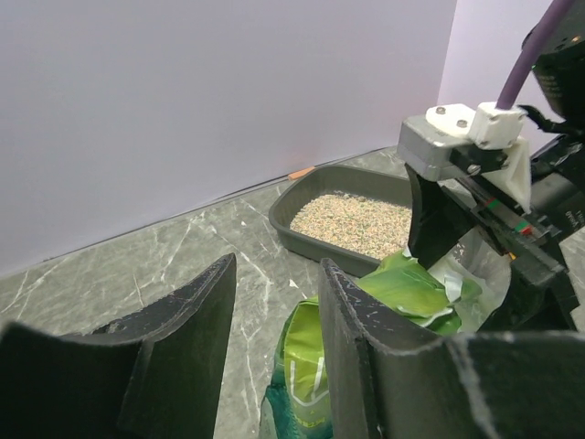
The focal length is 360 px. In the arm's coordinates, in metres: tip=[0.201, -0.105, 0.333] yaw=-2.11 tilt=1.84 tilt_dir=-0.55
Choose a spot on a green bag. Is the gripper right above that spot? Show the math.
Green bag: pixel (295, 402)
Where the gripper would land: below the image
Error right in the image ≈ 0.003 m
Error up in the image ≈ 0.013 m
Image right, in the arm's axes = (cos(yaw), sin(yaw)) = (cos(-2.11), sin(-2.11)) = (-0.513, -0.858)
Image up, in the arm's axes = (-sin(yaw), cos(yaw)) = (0.858, -0.513)
Move = error right × image right + error up × image up = 0.003 × (-0.513, -0.858) + 0.013 × (0.858, -0.513) = (0.010, -0.009) m
Goal = tip + move = (0.201, -0.105) + (0.010, -0.009) = (0.211, -0.114) m
Length of the move = √(0.010² + (-0.009)²) = 0.013 m
Lined up (within 0.02 m)? 0.013 < 0.02, so yes
